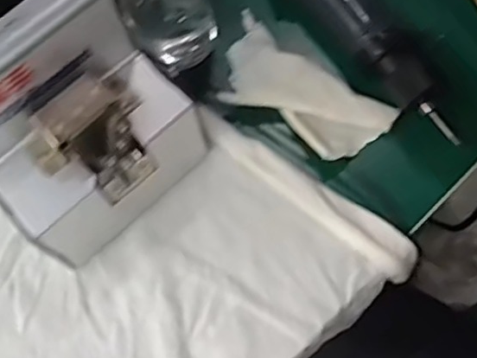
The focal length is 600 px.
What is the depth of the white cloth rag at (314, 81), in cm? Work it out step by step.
Endpoints: (229, 47), (383, 135)
True size ~ 13.0 cm
Size in the image = sqrt((383 - 229)**2 + (135 - 47)**2) = 177 px
Distance from the camera = focal length * true size / size in the image = 600 * 13.0 / 177 = 44.1 cm
